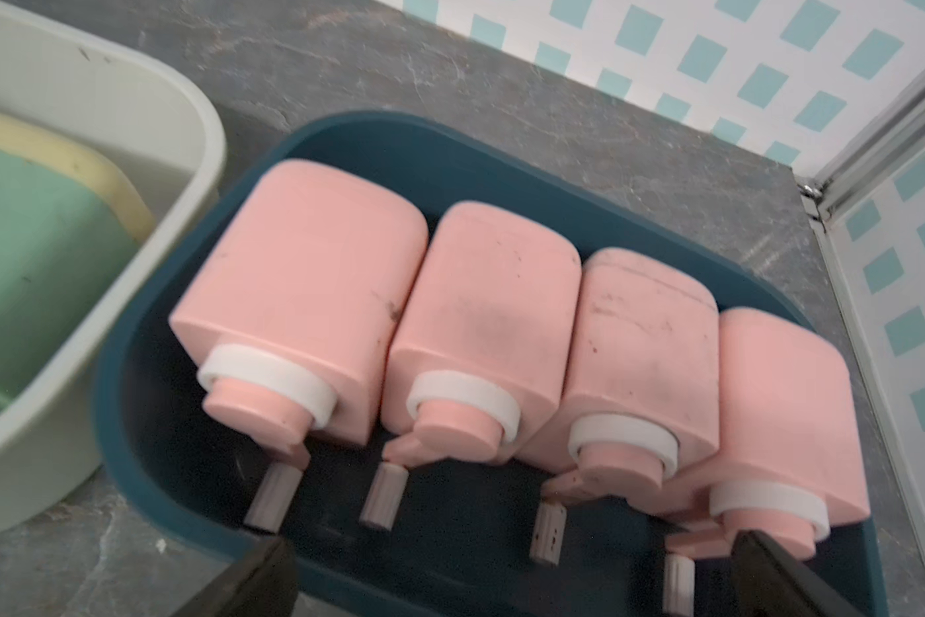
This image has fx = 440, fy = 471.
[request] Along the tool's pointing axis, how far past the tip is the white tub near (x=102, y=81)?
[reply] 12.9cm.
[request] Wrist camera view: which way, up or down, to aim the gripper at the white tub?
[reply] Up.
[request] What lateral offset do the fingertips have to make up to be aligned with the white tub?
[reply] Left 16.1cm.
